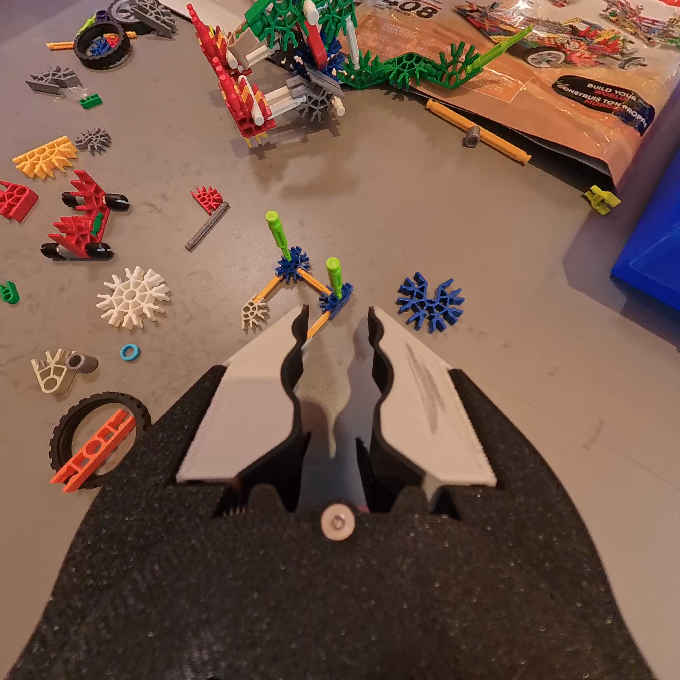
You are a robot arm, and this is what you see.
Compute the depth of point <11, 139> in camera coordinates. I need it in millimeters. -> From the lens, point <11, 139> is about 208 mm away.
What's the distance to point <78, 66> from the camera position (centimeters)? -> The camera is separated from point <78, 66> by 23 cm.
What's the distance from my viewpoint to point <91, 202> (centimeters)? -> Looking through the camera, point <91, 202> is about 18 cm away.
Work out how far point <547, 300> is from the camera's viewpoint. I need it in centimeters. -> From where the picture was taken, point <547, 300> is about 17 cm away.
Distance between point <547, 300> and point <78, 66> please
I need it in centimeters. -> Point <547, 300> and point <78, 66> are 40 cm apart.
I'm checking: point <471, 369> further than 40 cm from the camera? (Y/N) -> N
